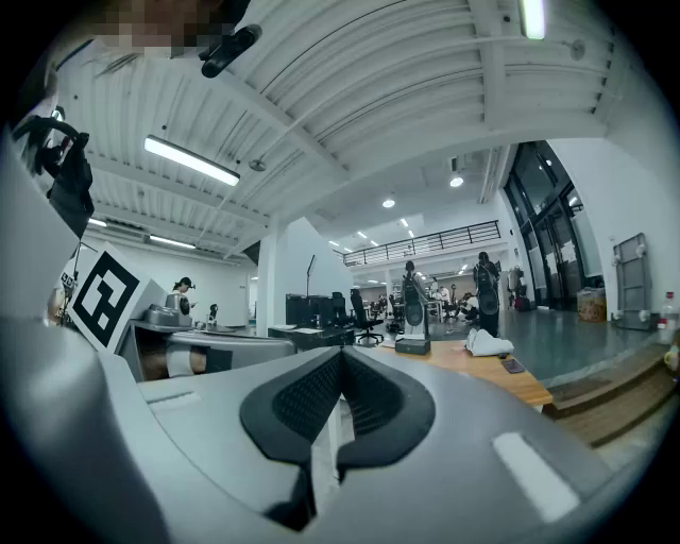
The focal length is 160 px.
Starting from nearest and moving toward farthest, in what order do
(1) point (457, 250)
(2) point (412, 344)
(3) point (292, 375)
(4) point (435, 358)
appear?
(3) point (292, 375) → (4) point (435, 358) → (2) point (412, 344) → (1) point (457, 250)

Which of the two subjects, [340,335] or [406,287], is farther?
[406,287]

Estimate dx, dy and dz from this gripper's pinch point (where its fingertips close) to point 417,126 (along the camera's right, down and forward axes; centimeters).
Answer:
(79.6, -157.1, 120.1)

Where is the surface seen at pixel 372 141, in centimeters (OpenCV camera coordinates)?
(32.1, -140.9, 151.1)

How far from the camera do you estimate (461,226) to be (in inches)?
210.68

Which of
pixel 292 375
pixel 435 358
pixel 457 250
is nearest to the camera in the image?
pixel 292 375

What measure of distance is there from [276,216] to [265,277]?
1.193m

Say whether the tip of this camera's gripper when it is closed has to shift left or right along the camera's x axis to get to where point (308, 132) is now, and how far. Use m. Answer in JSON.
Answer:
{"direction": "left", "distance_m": 0.359}

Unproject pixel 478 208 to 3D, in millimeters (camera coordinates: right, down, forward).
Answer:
(5154, -2259, 4866)

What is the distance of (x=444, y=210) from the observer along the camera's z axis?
564.1cm

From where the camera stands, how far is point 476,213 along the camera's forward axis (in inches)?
194.51

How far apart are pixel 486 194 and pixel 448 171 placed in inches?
71.45

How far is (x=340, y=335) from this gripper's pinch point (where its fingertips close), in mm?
1525

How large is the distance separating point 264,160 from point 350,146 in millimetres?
1054

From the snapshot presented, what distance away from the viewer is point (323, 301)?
3.616 metres

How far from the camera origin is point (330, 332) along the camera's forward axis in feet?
5.251

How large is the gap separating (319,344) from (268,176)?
7.166ft

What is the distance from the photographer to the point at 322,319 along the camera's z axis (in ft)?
11.416

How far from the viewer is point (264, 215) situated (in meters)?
2.851

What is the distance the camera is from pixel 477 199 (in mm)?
4745

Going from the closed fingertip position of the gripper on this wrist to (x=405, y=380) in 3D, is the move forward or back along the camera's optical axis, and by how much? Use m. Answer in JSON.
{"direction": "back", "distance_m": 0.045}

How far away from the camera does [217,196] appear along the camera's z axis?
82.69 inches

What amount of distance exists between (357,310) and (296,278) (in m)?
1.408

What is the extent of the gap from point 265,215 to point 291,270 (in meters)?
1.213

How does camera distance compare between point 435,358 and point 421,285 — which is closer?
point 435,358

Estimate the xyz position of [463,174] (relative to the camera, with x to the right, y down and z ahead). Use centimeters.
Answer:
(413.2, -320.7, 430.5)

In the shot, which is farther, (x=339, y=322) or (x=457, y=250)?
(x=457, y=250)
